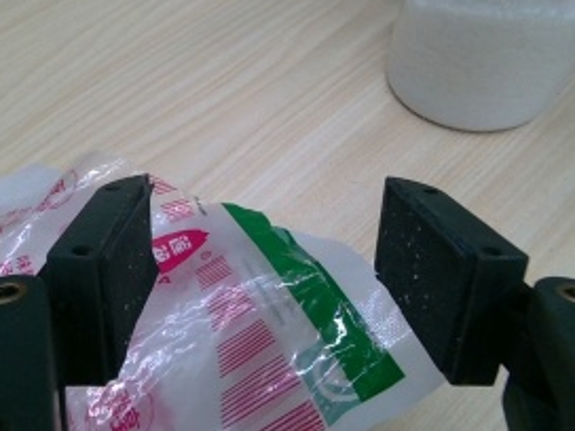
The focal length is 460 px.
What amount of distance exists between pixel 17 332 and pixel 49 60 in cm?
24.7

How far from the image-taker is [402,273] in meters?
0.099

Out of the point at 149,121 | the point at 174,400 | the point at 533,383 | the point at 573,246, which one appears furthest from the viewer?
the point at 149,121

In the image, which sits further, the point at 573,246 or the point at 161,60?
the point at 161,60

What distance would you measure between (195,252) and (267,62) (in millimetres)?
145

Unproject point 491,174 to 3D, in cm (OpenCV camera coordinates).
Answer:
(8.8, -1.8, 21.0)

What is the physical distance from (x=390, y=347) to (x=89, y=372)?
0.070m

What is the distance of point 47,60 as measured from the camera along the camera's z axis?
0.256m

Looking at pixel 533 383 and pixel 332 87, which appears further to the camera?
pixel 332 87

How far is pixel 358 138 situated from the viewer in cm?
22.1

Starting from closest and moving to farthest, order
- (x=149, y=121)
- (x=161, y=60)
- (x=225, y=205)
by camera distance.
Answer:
(x=225, y=205), (x=149, y=121), (x=161, y=60)

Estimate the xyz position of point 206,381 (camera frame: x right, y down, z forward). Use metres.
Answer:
(-0.021, 0.043, 0.116)

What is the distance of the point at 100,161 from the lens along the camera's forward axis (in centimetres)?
14.1

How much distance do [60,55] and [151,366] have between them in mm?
217

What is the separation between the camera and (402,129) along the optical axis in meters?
0.224

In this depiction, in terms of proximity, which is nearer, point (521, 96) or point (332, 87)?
point (521, 96)

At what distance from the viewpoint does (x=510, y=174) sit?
0.210m

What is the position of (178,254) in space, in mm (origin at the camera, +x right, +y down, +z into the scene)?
(-36, 13, 146)

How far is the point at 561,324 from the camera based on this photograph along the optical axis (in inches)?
2.67

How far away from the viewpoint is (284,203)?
0.655 ft

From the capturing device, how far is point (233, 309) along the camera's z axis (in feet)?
0.422

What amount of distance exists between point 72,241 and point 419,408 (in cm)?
12.7

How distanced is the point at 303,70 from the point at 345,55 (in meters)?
0.026
